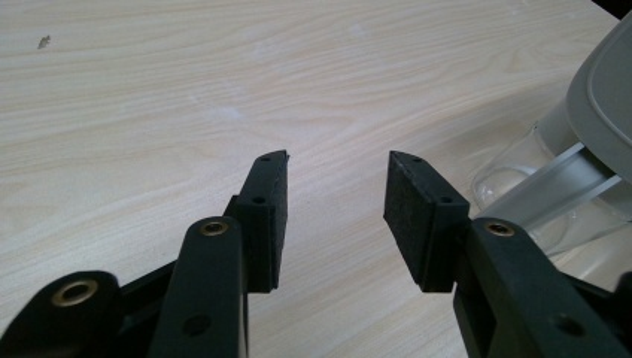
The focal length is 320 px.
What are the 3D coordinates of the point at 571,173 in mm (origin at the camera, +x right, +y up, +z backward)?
(118, 3, -148)

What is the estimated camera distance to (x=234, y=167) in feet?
0.70

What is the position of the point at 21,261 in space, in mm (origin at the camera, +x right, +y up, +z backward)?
(-147, -41, -160)

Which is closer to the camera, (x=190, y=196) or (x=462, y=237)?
(x=462, y=237)

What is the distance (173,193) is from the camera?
19.5 centimetres

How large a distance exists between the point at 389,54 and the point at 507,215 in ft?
0.66

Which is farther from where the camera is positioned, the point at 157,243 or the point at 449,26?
the point at 449,26

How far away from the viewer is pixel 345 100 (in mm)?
266

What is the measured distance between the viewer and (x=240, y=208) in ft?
0.26

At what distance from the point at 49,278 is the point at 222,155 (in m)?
0.11

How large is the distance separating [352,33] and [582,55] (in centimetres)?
29.8

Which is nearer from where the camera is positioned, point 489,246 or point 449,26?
point 489,246

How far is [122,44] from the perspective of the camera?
9.91 inches

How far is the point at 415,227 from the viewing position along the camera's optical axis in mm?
90

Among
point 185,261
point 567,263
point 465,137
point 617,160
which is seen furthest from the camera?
point 465,137

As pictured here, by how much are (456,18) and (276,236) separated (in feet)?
1.30

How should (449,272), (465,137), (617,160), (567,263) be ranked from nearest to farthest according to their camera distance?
(449,272)
(617,160)
(567,263)
(465,137)

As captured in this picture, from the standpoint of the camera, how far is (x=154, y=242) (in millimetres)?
177

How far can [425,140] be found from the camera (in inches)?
10.23

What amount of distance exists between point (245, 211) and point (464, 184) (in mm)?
209

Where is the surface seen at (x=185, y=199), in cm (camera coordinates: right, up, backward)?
(-7.8, -1.2, -19.4)

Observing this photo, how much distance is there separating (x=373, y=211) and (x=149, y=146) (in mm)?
152

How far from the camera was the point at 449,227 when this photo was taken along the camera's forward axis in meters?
0.08
